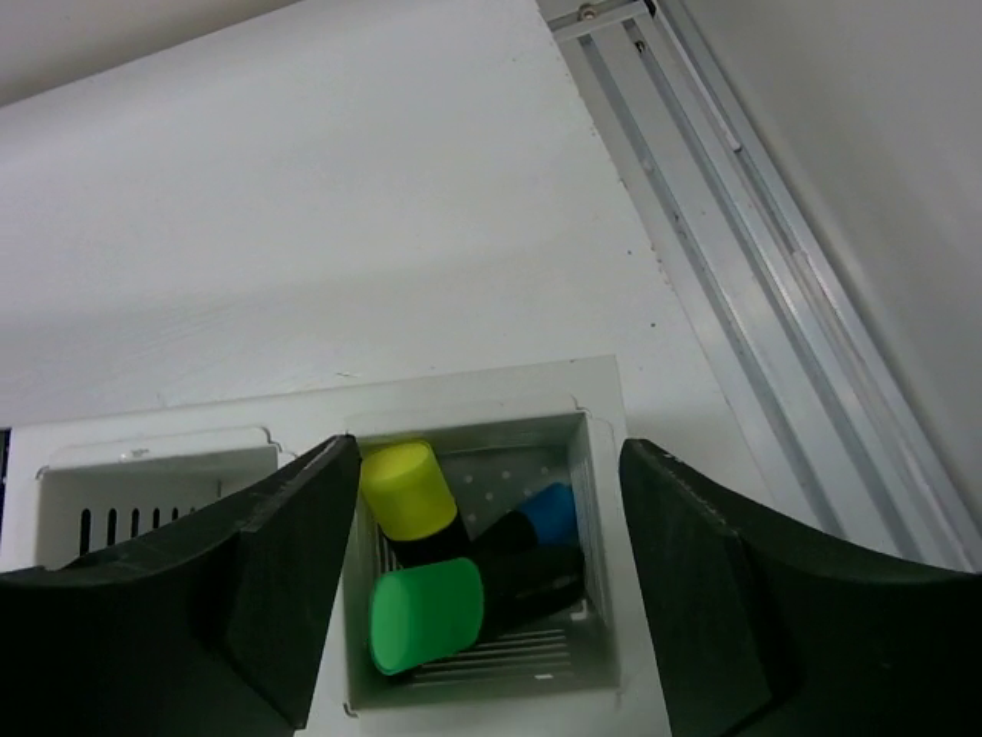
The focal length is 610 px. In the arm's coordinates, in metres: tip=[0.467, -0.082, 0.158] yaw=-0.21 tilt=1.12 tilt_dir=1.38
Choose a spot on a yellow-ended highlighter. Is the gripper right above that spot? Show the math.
Yellow-ended highlighter: pixel (407, 495)
Where the gripper would land: (505, 485)
Error right in the picture ≈ -0.028 m
Error up in the picture ≈ -0.008 m
Picture right, in the arm's axes = (cos(yaw), sin(yaw)) = (cos(-0.21), sin(-0.21)) = (0.978, -0.208)
Picture up, in the arm's axes = (-sin(yaw), cos(yaw)) = (0.208, 0.978)
Move = error right × picture right + error up × picture up = -0.028 × (0.978, -0.208) + (-0.008) × (0.208, 0.978) = (-0.029, -0.002) m
New position = tip + move = (0.467, -0.082) + (-0.029, -0.002) = (0.438, -0.084) m
Distance to move = √((-0.029)² + (-0.002)²) = 0.029 m
Lined up (within 0.02 m)? 0.029 ≥ 0.02, so no
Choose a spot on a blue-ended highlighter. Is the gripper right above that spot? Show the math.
Blue-ended highlighter: pixel (543, 521)
Where the gripper would land: (505, 485)
Error right in the picture ≈ 0.016 m
Error up in the picture ≈ -0.016 m
Picture right, in the arm's axes = (cos(yaw), sin(yaw)) = (cos(-0.21), sin(-0.21)) = (0.978, -0.208)
Picture up, in the arm's axes = (-sin(yaw), cos(yaw)) = (0.208, 0.978)
Move = error right × picture right + error up × picture up = 0.016 × (0.978, -0.208) + (-0.016) × (0.208, 0.978) = (0.012, -0.019) m
New position = tip + move = (0.467, -0.082) + (0.012, -0.019) = (0.479, -0.101) m
Distance to move = √(0.012² + (-0.019)²) = 0.022 m
Lined up (within 0.02 m)? 0.022 ≥ 0.02, so no
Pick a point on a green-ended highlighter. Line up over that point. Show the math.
Green-ended highlighter: pixel (434, 610)
Where the gripper would land: (505, 485)
Error right in the picture ≈ -0.015 m
Error up in the picture ≈ -0.040 m
Picture right, in the arm's axes = (cos(yaw), sin(yaw)) = (cos(-0.21), sin(-0.21)) = (0.978, -0.208)
Picture up, in the arm's axes = (-sin(yaw), cos(yaw)) = (0.208, 0.978)
Move = error right × picture right + error up × picture up = -0.015 × (0.978, -0.208) + (-0.040) × (0.208, 0.978) = (-0.023, -0.036) m
New position = tip + move = (0.467, -0.082) + (-0.023, -0.036) = (0.444, -0.118) m
Distance to move = √((-0.023)² + (-0.036)²) = 0.043 m
Already lined up (within 0.02 m)? 0.043 ≥ 0.02, so no
